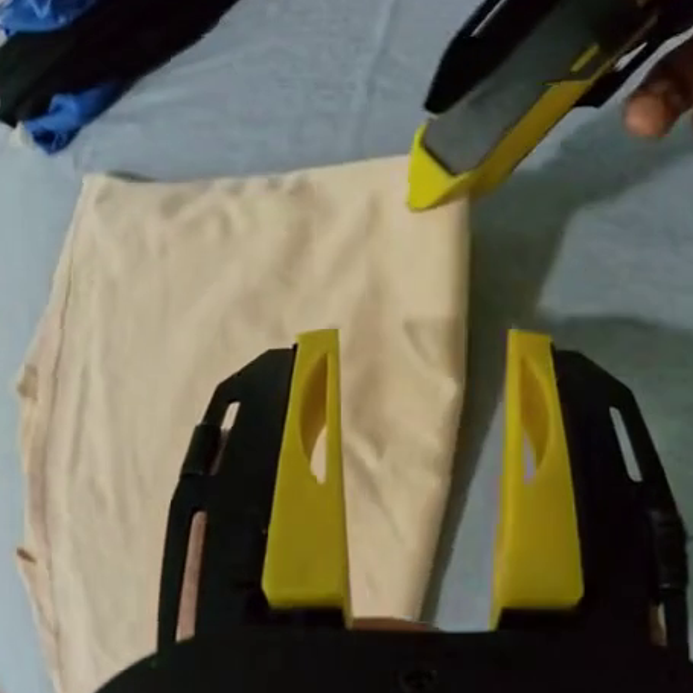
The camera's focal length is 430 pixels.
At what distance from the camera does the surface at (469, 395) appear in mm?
About 231mm

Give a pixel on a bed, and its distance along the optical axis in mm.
(675, 312), 188mm

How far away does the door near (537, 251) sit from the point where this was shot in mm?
Door not found

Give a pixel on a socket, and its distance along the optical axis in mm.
No socket in this image

